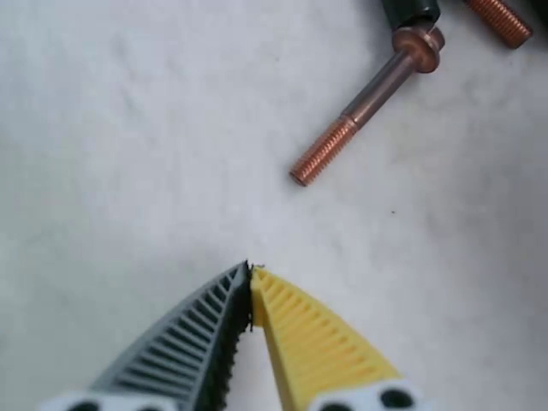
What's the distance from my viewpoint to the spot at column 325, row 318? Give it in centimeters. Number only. 9.8
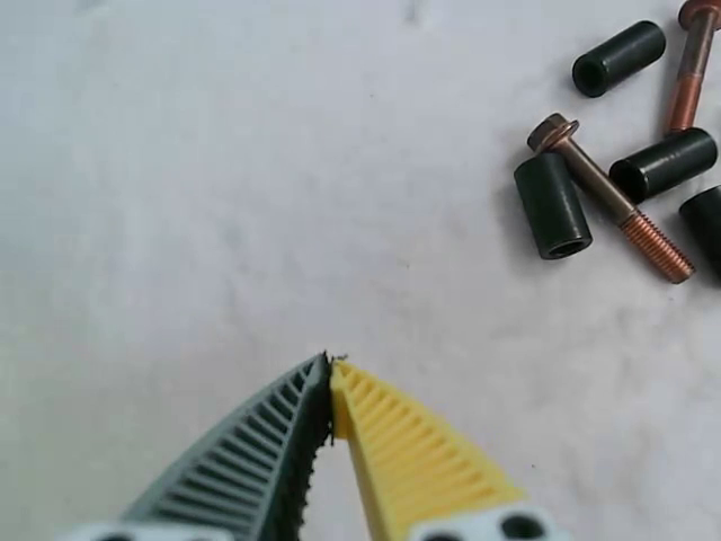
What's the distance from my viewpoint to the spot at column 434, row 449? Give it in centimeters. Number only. 9.5
